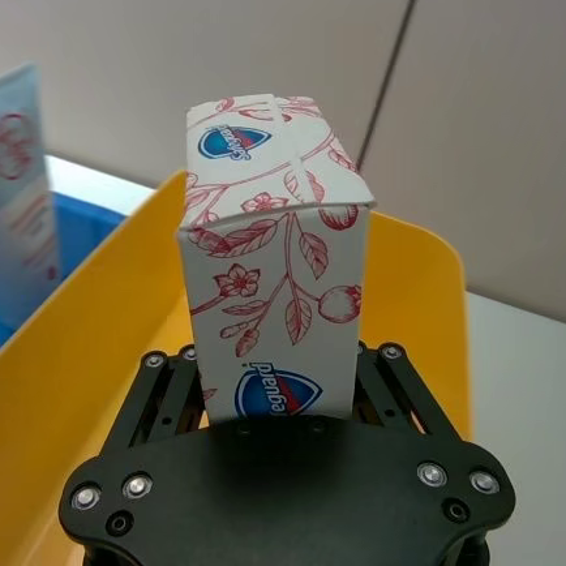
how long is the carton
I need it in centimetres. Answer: Roughly 8.4 centimeters.
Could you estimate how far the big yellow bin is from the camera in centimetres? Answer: Roughly 26.1 centimeters.
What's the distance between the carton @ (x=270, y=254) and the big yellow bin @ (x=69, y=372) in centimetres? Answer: Roughly 19.9 centimeters.
